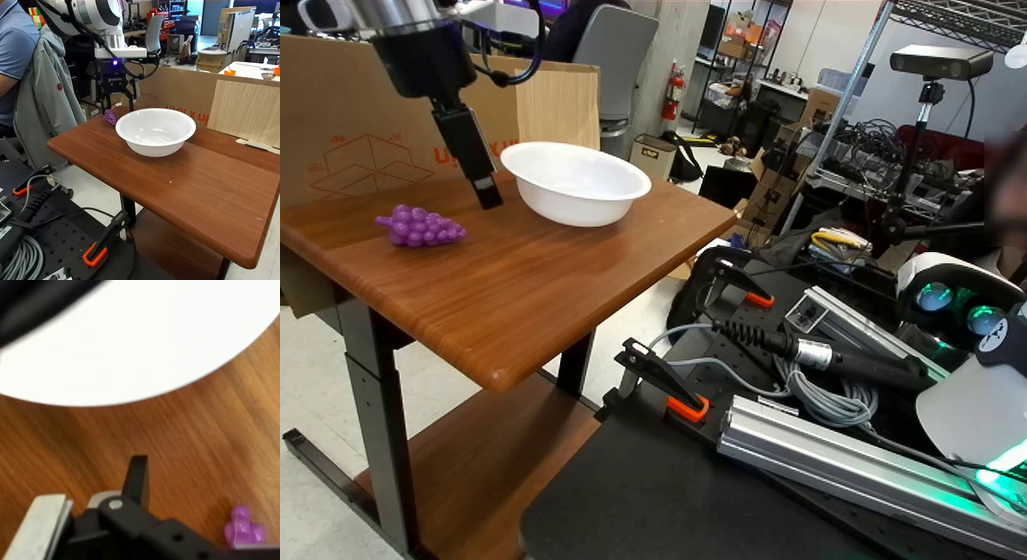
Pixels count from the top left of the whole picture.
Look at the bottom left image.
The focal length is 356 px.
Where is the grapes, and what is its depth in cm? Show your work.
Position in the image: (241, 528)
Edge pixels: (224, 528), (258, 524)
Size in the image = √((258 − 224)² + (528 − 524)²) = 34 px
True size ≈ 1.9 cm
Distance from the camera = focal length × true size / size in the image = 356 × 1.9 / 34 = 19.9 cm
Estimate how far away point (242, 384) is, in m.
0.223
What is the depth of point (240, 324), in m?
0.153
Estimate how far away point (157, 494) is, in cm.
21.5
